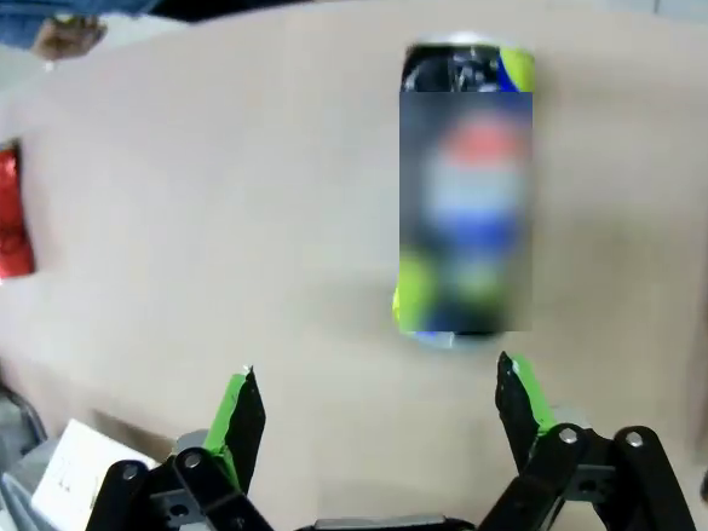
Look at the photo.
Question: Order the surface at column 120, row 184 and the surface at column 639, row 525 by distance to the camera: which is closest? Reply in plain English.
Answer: The surface at column 639, row 525, I think.

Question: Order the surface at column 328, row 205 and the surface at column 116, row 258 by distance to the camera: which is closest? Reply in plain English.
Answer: The surface at column 328, row 205, I think.

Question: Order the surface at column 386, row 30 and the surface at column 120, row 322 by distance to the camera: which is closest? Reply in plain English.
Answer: The surface at column 386, row 30, I think.

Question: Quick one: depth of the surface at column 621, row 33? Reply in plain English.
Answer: 15.0 centimeters from the camera.

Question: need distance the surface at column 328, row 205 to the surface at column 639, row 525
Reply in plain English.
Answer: ~19.0 centimeters

